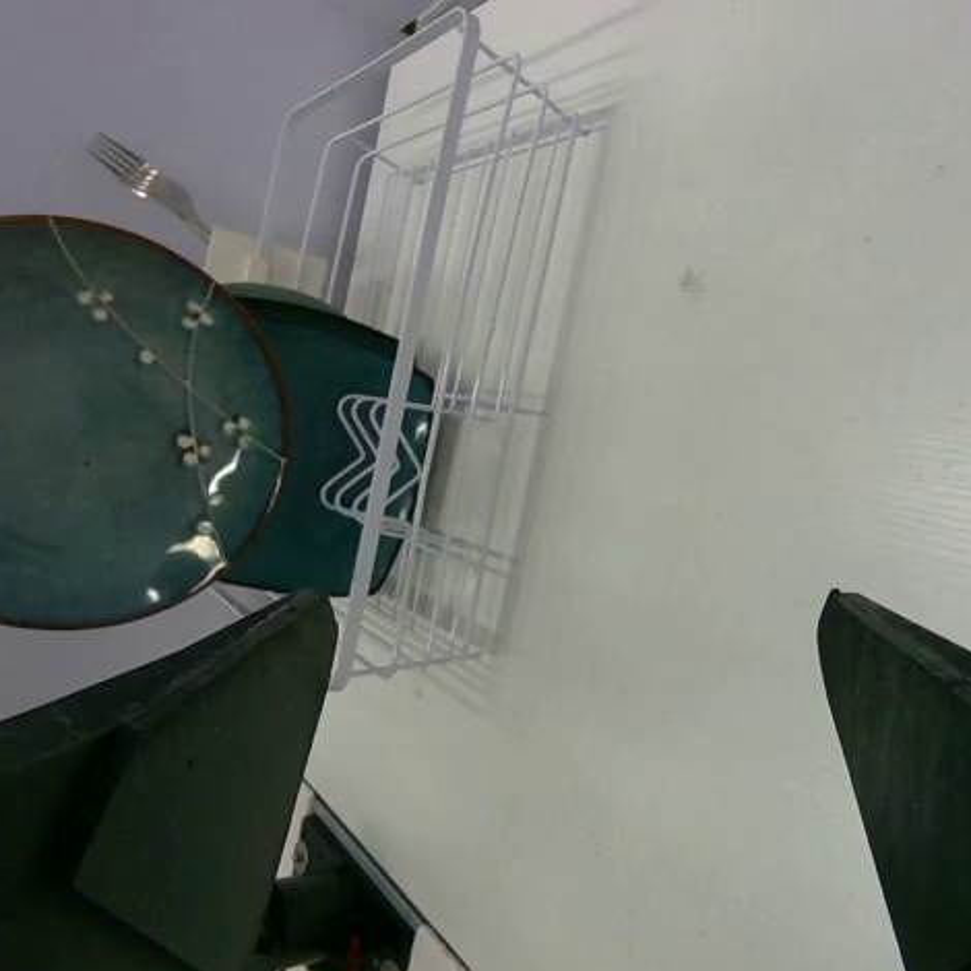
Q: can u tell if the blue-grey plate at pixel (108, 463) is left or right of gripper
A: Left.
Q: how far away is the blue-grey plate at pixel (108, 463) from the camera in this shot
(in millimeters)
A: 436 millimeters.
